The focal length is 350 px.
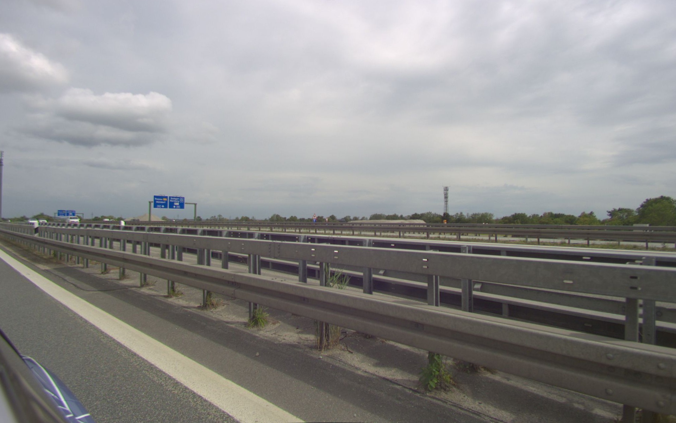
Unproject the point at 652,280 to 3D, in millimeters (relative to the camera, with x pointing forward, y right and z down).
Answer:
(1981, 1802, 384)

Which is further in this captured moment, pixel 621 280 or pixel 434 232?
pixel 434 232

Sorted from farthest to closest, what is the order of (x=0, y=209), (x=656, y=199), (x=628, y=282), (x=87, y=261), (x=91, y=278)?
(x=656, y=199) > (x=0, y=209) > (x=87, y=261) > (x=91, y=278) > (x=628, y=282)

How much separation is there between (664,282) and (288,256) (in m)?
12.2

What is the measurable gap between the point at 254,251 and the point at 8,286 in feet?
28.8

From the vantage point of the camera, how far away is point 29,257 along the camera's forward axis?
14504mm

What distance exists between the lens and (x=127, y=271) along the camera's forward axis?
1014cm

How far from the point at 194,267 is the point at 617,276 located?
1074cm

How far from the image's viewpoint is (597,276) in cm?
215

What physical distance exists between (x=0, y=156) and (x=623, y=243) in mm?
66652

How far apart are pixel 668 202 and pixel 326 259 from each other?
312 ft

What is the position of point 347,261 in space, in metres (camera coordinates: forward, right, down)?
(11.52, 0.48, 1.64)

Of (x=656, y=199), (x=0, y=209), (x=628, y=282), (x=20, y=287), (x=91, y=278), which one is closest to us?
(x=628, y=282)

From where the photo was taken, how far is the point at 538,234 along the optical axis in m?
16.8

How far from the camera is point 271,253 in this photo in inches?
582

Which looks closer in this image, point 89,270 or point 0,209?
point 89,270

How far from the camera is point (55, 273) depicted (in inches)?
391

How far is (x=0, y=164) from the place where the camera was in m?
46.8

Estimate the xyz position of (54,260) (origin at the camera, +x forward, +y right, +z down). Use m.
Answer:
(12.82, -10.16, 1.78)

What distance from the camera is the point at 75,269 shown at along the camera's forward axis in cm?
1041

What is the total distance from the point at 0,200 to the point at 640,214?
117664 millimetres

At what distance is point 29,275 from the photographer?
956cm

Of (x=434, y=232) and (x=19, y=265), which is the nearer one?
(x=19, y=265)
